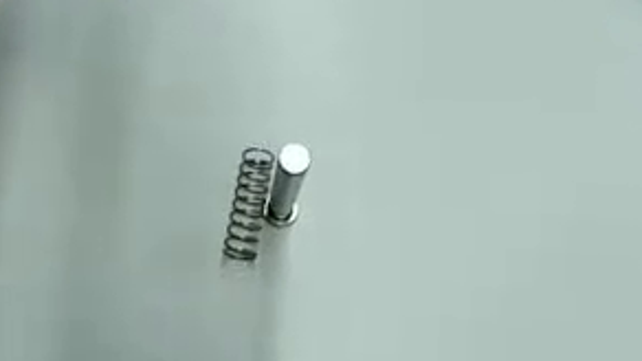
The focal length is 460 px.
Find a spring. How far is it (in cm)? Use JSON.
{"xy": [256, 166], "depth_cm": 21.6}
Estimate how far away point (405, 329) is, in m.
0.211
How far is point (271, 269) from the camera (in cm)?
21.3
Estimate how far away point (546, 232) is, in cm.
23.3
